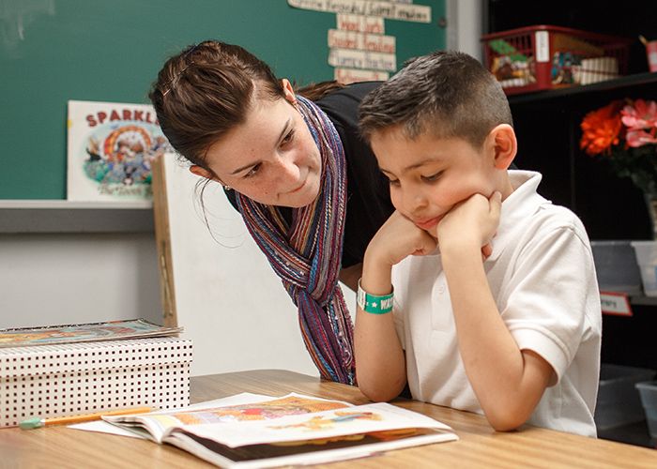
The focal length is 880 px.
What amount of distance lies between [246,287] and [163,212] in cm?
31

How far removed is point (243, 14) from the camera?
262cm

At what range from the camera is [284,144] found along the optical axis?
1266mm

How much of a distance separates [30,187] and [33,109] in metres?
0.20

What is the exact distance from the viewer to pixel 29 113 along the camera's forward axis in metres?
2.29

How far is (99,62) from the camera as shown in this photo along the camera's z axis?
2.39m

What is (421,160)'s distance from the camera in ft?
3.42

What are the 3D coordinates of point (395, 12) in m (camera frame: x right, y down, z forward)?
(0.22, -0.73, 2.88)

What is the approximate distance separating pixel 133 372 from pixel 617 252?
1749 millimetres

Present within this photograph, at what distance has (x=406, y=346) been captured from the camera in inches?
48.1

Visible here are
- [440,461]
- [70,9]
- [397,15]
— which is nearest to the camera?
[440,461]

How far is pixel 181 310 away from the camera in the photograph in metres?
2.32

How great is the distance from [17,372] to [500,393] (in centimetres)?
60

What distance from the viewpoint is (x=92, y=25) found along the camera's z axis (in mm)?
2377

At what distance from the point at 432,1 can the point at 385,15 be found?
0.20m

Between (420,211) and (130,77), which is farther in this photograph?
(130,77)

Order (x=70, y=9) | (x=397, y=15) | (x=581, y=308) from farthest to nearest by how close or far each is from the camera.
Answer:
(x=397, y=15), (x=70, y=9), (x=581, y=308)

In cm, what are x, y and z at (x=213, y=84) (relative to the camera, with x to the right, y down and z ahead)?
(-16, -21, 123)

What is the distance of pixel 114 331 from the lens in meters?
1.26

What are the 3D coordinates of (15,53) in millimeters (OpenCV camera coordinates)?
(-810, -468, 2268)

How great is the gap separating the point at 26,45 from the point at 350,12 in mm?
1020

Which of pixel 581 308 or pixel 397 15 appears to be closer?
pixel 581 308

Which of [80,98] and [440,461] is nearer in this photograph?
[440,461]
